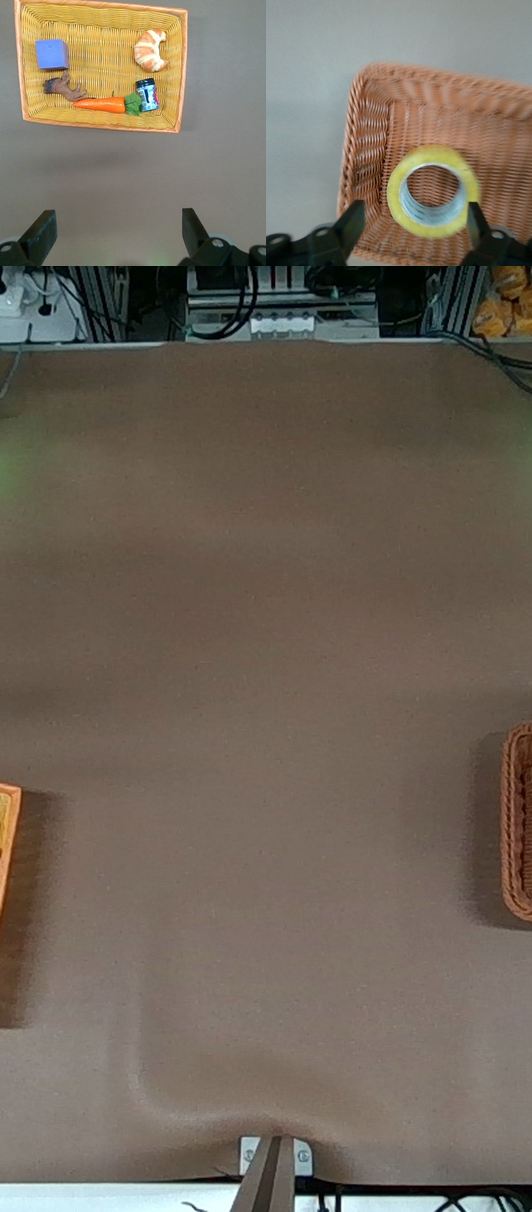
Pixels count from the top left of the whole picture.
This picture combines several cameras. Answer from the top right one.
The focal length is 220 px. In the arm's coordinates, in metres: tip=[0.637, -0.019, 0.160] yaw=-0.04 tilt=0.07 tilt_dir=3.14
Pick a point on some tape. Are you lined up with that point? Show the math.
Tape: at (433, 191)
Where the gripper would land: (429, 168)
Offset right in the image ≈ 0.005 m
Offset up in the image ≈ -0.035 m
Image right, in the arm's axes = (cos(yaw), sin(yaw)) = (cos(-0.04), sin(-0.04)) = (0.999, -0.040)
Image up, in the arm's axes = (-sin(yaw), cos(yaw)) = (0.040, 0.999)
Move = offset right * image right + offset up * image up = 0.005 * (0.999, -0.040) + (-0.035) * (0.040, 0.999) = (0.004, -0.035) m
Target = tip + move = (0.637, -0.019) + (0.004, -0.035) = (0.641, -0.054) m
Length of the move = sqrt(0.004^2 + (-0.035)^2) = 0.035 m
Lined up (within 0.02 m)? 0.035 >= 0.02, so no
